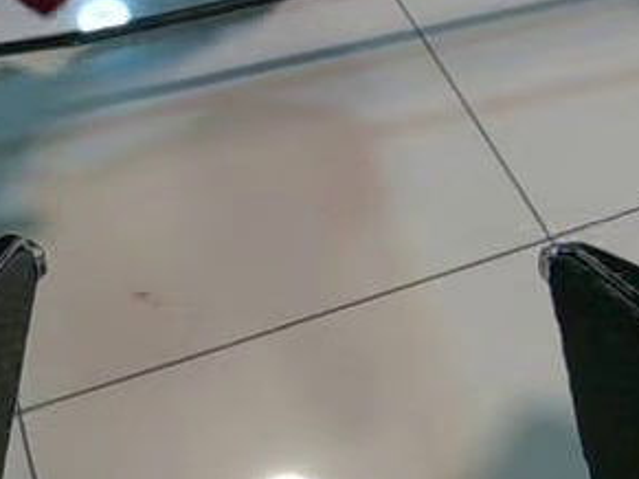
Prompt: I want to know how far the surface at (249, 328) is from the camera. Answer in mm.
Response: Around 829mm

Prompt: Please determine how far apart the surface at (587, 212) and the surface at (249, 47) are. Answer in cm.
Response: Around 40.1cm

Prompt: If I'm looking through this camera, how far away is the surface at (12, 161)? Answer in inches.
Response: Around 34.3in

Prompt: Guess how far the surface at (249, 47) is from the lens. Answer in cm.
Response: Around 98.1cm

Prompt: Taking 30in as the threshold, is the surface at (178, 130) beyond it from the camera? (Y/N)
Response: Y

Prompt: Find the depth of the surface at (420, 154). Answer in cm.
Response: Around 94.2cm

